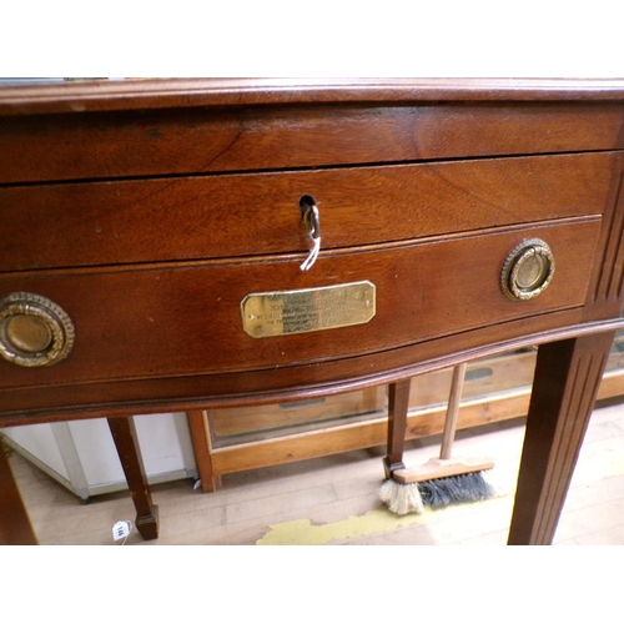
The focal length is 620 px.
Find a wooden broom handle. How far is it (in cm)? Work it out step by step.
Location: (452, 411)
Endpoints: (444, 458), (461, 363)
Size in pixels = sqrt((461 - 444)**2 + (458 - 363)**2) = 97 px
Real size ~ 25.0 cm
Distance = focal length * real size / size in pixels = 620 * 25.0 / 97 = 159.8 cm
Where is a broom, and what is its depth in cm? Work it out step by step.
Location: (441, 469)
Endpoints: (416, 512), (466, 365)
Size in pixels = sqrt((466 - 416)**2 + (512 - 365)**2) = 155 px
Real size ~ 41.1 cm
Distance = focal length * real size / size in pixels = 620 * 41.1 / 155 = 164.4 cm
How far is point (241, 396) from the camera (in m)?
0.84
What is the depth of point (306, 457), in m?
1.73
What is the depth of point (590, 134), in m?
0.84
